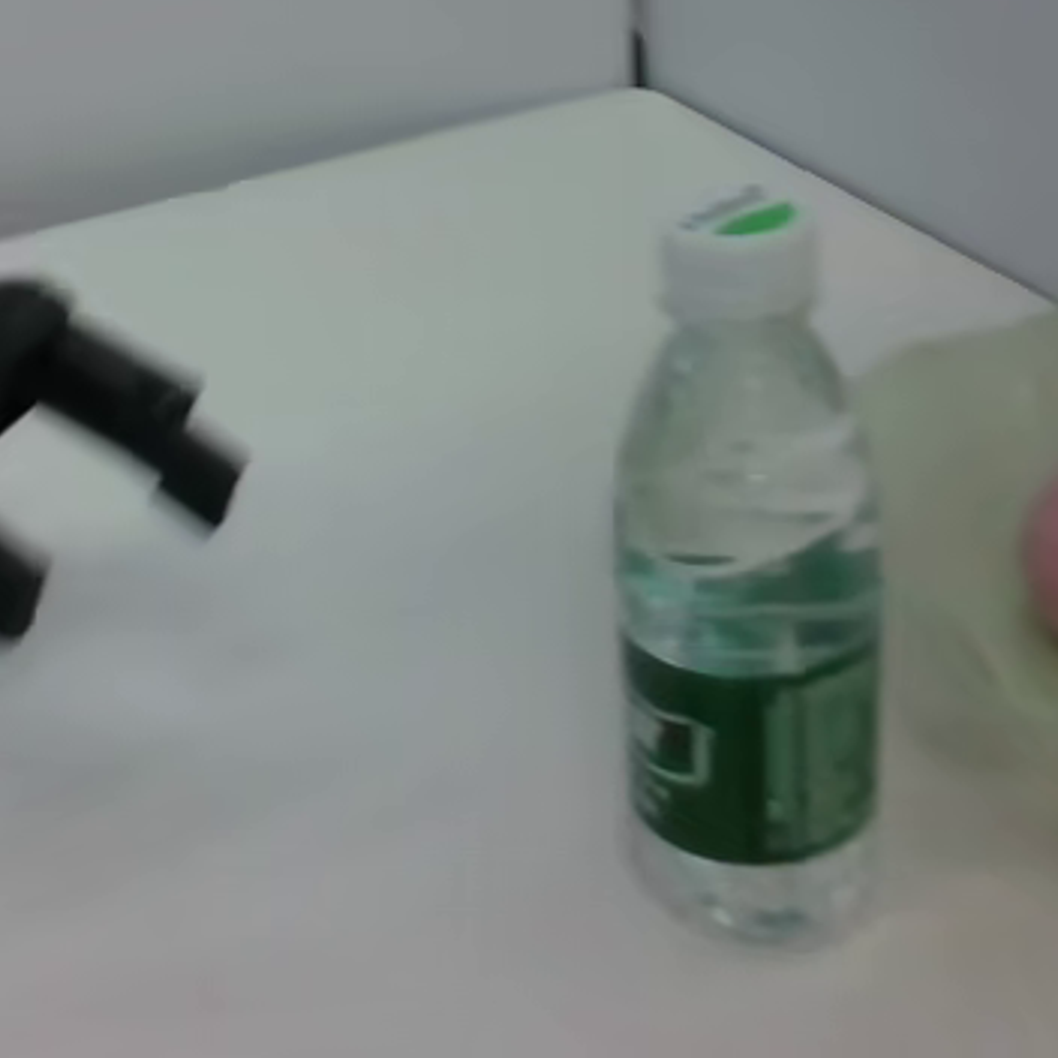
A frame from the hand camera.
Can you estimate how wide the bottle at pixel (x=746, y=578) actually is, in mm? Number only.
57
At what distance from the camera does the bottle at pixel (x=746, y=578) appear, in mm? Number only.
383
